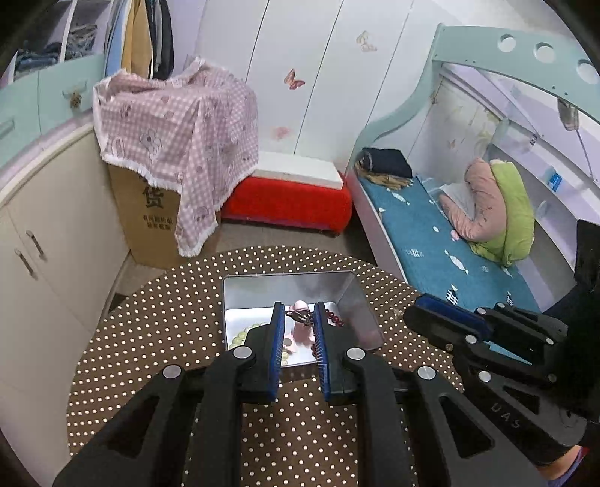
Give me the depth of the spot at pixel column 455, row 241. 1.111 m.
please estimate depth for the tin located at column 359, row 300 The camera is 0.244 m from the tin located at column 359, row 300.
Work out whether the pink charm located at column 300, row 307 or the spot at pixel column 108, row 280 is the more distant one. Probably the spot at pixel column 108, row 280.
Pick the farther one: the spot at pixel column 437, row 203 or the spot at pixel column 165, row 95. The spot at pixel column 437, row 203 is the farther one.
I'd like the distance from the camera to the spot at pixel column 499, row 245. It's 1.008 m away.
